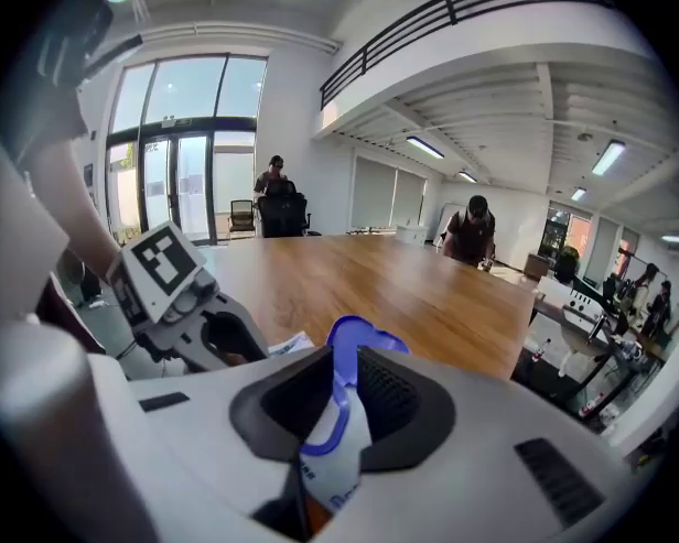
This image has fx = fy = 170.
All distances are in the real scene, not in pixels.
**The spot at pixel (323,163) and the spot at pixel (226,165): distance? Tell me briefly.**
About 2.22 metres.

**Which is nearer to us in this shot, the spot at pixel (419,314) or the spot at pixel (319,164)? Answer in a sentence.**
The spot at pixel (419,314) is closest.

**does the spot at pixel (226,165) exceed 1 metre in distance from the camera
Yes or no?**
Yes.

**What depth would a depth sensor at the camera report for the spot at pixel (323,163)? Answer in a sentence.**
It's roughly 3.50 metres from the lens.

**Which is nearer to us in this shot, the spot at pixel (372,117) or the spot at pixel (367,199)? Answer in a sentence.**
The spot at pixel (372,117) sits closer.

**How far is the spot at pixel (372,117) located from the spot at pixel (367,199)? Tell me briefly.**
Roughly 2.30 metres.

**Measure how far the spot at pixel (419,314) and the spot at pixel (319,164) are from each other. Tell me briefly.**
Straight line: 4.13 metres.

